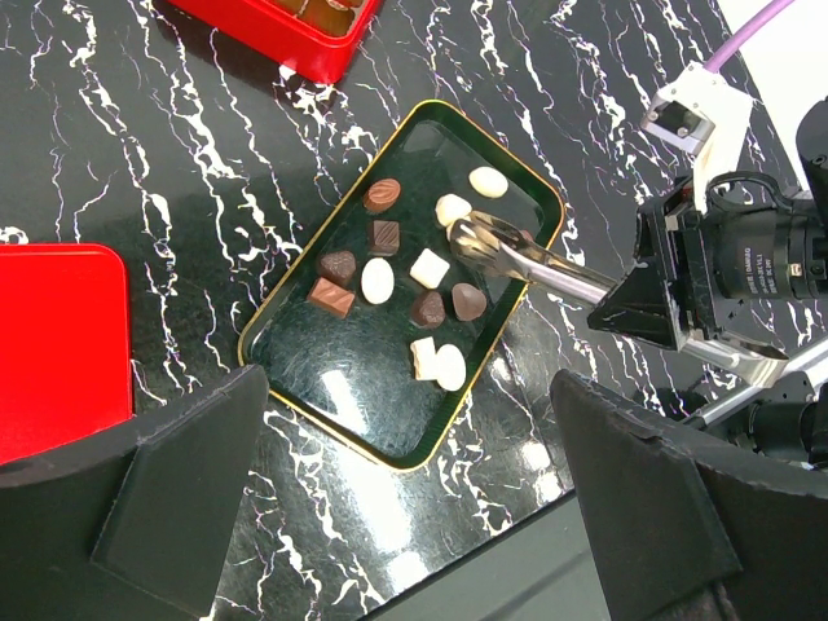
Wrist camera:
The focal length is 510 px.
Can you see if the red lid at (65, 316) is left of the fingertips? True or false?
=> true
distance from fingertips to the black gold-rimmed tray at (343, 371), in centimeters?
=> 28.1 cm
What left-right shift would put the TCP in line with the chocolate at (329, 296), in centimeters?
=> left 7.1 cm
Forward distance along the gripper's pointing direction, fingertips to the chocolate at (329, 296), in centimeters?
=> 19.8 cm
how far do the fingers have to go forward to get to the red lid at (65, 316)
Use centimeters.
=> 15.3 cm
